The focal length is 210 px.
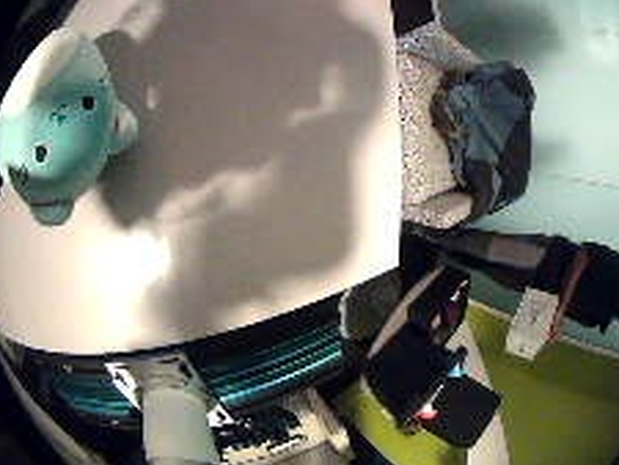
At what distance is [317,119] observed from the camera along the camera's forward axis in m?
0.192

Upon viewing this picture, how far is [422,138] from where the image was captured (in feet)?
2.254

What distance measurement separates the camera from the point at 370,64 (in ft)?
0.644

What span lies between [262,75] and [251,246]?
0.526 ft

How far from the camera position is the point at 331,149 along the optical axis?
20.7cm

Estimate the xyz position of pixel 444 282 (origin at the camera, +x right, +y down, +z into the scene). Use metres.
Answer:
(0.647, 0.259, 0.864)

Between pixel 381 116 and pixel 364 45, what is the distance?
9.7 centimetres

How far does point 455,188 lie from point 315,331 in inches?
39.41

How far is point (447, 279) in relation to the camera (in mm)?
871

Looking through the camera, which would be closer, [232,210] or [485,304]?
[232,210]

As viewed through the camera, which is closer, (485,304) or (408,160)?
(408,160)

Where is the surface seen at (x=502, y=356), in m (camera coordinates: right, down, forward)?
(1.546, 1.120, 1.099)

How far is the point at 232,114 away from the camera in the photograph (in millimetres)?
158

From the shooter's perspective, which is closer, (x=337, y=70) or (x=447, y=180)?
(x=337, y=70)

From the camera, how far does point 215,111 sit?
0.151m

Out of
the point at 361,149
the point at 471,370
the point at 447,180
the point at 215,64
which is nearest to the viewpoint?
the point at 215,64

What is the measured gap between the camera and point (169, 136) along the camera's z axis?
5.56 inches

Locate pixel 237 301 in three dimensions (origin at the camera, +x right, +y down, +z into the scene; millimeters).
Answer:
(-74, 70, 204)

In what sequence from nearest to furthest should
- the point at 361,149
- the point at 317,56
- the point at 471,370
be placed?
the point at 317,56, the point at 361,149, the point at 471,370

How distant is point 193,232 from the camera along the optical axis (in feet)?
0.561

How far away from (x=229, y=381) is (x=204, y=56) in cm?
40.0

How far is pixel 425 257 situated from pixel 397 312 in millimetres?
1060

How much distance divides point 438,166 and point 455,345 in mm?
1492
